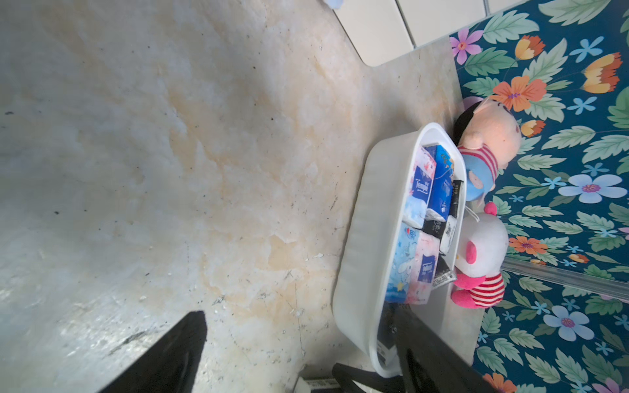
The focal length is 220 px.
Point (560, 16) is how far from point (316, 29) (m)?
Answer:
0.410 m
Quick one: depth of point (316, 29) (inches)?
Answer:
8.2 in
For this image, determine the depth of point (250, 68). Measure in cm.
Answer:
17.1 cm
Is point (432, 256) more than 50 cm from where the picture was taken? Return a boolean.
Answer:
False
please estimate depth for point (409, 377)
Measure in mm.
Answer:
85 mm
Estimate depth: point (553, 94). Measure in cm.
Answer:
39.9 cm
